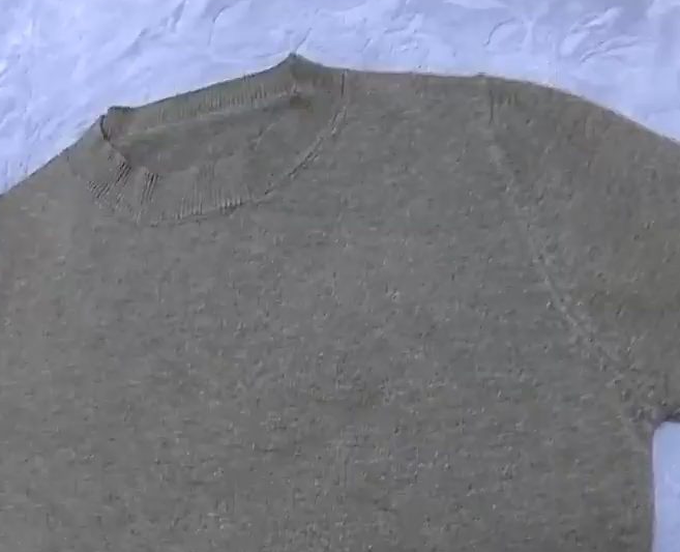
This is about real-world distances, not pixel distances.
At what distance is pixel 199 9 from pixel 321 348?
0.882 feet

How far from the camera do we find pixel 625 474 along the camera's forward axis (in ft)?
0.80

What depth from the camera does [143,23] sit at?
0.43 metres

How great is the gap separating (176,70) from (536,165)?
237mm

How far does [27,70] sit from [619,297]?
451 mm

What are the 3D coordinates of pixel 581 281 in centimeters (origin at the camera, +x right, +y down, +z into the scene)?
(11.4, -0.1, 28.9)

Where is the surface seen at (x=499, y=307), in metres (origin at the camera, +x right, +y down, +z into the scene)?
(0.074, 0.013, 0.292)

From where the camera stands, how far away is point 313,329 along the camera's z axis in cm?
30.6

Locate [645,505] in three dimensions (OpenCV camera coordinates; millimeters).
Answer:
(131, 93, 236)

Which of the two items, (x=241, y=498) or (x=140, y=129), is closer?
(x=241, y=498)

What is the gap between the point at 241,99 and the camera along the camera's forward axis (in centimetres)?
37.1

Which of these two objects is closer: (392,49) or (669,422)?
(669,422)

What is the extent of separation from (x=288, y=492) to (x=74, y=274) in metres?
0.19

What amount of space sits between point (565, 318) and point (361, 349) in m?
0.10

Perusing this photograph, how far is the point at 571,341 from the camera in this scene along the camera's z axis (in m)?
0.28

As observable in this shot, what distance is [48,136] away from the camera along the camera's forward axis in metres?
0.41

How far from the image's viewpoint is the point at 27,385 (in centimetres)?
33.4

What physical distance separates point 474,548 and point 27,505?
9.34 inches

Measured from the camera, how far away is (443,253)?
309 millimetres

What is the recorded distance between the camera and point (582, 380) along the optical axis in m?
0.27
